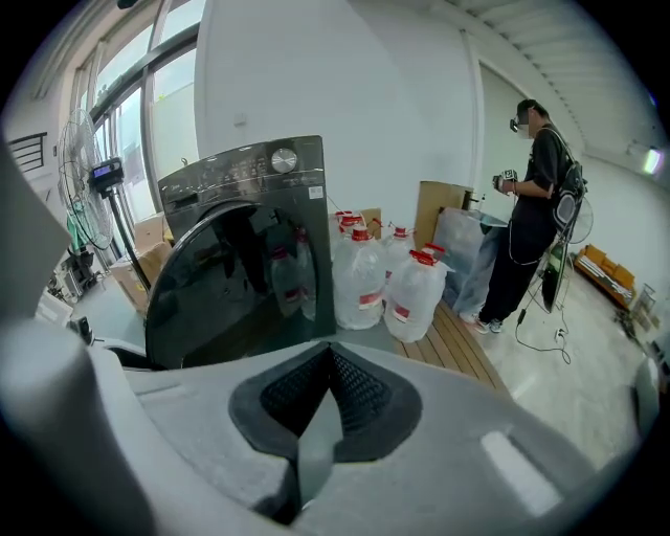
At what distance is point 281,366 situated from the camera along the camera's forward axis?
0.066 metres

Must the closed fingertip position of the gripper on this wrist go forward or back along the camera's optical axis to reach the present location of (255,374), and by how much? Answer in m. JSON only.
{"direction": "back", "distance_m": 0.049}

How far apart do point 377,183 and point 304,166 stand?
0.894m

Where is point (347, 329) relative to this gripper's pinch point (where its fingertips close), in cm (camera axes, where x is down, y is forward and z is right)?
(28.2, 68.3, 8.0)

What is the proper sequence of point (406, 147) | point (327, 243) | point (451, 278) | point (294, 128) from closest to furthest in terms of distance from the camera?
1. point (327, 243)
2. point (294, 128)
3. point (406, 147)
4. point (451, 278)

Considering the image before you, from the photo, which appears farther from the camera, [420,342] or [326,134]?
[326,134]

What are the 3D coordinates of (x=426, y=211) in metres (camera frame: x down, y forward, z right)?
(-0.461, 1.213, 0.808)

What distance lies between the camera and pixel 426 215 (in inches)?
48.31

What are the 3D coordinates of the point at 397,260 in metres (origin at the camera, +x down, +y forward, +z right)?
(-0.029, 0.865, 0.366)

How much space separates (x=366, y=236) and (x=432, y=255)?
0.305 metres

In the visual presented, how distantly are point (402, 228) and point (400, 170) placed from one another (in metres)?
0.517

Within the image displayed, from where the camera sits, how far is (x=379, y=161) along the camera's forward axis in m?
1.008

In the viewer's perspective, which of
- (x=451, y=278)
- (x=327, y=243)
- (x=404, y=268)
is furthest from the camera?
(x=451, y=278)

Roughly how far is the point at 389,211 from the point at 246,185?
111.2 centimetres

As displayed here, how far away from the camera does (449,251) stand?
1122 millimetres

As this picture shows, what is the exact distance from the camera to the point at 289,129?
84.4cm

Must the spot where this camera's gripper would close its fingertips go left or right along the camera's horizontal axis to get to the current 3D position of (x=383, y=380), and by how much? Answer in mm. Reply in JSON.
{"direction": "right", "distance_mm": 29}

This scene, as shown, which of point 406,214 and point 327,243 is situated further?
point 406,214

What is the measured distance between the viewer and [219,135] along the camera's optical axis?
0.784 meters

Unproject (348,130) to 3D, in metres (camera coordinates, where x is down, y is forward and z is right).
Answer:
(-0.920, 0.882, 0.102)

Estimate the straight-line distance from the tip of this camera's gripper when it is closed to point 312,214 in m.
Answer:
0.403

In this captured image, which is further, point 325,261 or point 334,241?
point 334,241

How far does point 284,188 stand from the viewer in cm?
40.1

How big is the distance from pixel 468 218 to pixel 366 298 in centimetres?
96.9

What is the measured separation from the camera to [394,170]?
3.429 feet

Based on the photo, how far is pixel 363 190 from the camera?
1112 millimetres

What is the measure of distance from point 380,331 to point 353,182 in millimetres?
1007
